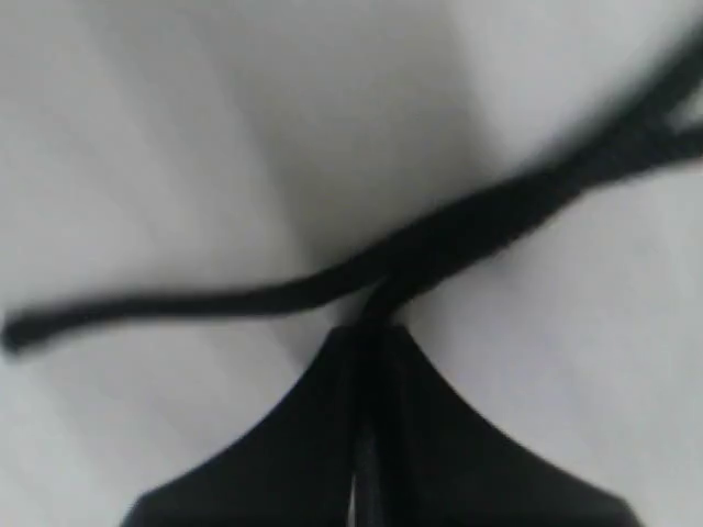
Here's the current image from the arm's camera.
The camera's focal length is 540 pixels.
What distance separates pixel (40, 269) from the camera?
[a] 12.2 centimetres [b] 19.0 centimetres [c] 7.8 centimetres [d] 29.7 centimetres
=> [a]
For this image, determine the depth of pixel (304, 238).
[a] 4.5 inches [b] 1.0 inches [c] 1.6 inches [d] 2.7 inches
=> [a]
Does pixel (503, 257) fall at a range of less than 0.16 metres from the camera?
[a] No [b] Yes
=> [b]
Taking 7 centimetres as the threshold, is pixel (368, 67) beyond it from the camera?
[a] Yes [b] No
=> [a]
